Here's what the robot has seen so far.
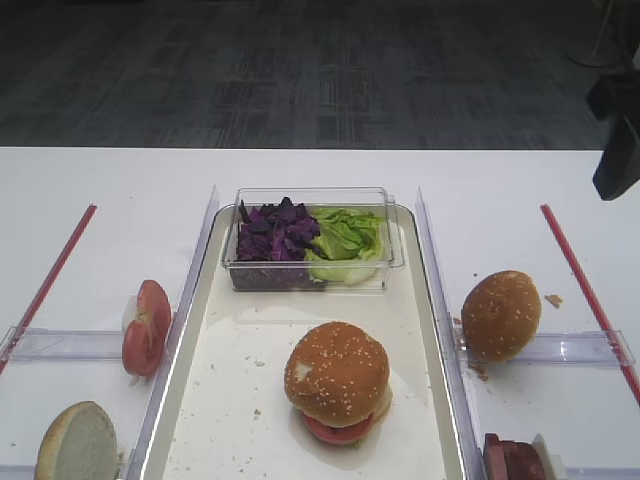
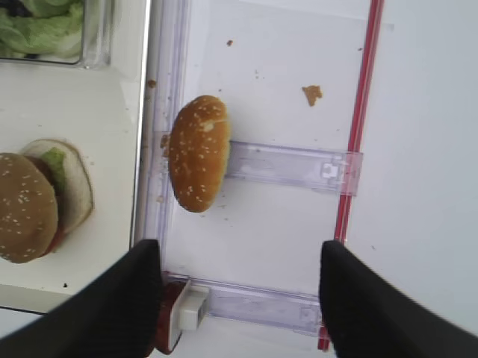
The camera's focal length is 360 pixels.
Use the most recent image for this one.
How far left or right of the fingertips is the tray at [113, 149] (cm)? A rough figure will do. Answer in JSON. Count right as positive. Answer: {"right_cm": -12}
